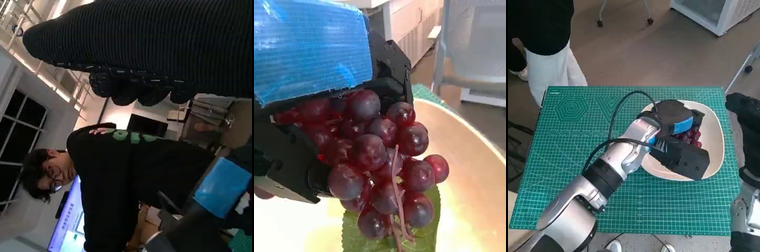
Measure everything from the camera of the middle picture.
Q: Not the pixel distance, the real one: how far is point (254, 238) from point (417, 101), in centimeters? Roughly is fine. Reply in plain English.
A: The real-world distance between point (254, 238) and point (417, 101) is approximately 24 centimeters.
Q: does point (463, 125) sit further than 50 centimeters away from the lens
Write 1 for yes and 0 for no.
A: 0
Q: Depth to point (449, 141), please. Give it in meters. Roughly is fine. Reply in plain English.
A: Point (449, 141) appears at a camera distance of 0.25 meters.
